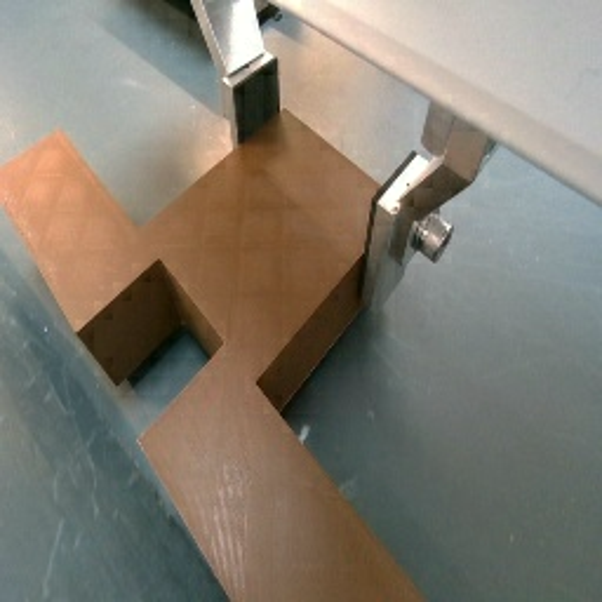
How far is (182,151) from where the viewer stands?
19.6 centimetres

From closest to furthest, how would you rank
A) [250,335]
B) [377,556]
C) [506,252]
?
[377,556] < [250,335] < [506,252]

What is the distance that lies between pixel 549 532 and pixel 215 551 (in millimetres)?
106

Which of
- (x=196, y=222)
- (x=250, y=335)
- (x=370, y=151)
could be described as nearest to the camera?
(x=250, y=335)

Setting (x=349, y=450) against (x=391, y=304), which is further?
(x=391, y=304)

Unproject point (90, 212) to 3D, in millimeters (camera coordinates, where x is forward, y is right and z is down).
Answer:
(137, -77, -25)

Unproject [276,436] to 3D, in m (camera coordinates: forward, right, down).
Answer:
(0.100, -0.005, 0.028)

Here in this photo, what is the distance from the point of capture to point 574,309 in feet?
0.50

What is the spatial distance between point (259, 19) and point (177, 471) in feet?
0.76

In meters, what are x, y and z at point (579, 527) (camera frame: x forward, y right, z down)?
(0.118, 0.092, 0.055)

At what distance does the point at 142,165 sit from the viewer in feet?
0.63

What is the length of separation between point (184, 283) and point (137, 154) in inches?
4.07

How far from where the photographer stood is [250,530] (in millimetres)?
89

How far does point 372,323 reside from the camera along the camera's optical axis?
0.494 feet

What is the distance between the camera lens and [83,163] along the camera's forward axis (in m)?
0.15

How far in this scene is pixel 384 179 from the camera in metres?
0.18

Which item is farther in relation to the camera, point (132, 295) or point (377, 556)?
point (132, 295)

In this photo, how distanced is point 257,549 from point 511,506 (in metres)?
0.09

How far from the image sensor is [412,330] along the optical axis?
0.489 ft

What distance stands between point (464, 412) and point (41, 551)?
0.14 metres

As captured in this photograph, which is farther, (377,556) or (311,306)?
(311,306)

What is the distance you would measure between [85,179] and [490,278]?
0.560ft

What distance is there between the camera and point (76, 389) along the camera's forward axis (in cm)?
13.2
